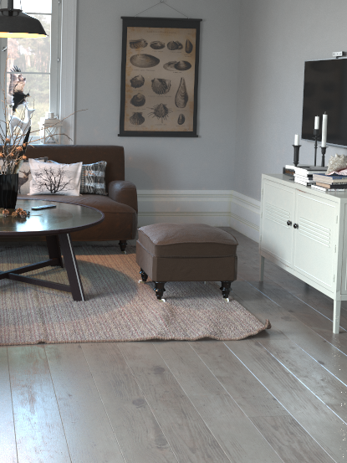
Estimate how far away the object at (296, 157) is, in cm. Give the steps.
Opposite edges: (298, 133), (293, 174)
Actual span ≈ 27.0 cm
Span in the image = √((298 - 293)² + (174 - 133)²) = 41 px
Focal length ≈ 740 px
Depth = focal length · actual span / span in the image = 740 · 27.0 / 41 = 487.3 cm
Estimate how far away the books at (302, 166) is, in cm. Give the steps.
Opposite edges: (284, 166), (325, 167)
Actual span ≈ 28.4 cm
Span in the image = √((325 - 284)² + (167 - 166)²) = 41 px
Depth = focal length · actual span / span in the image = 740 · 28.4 / 41 = 512.6 cm
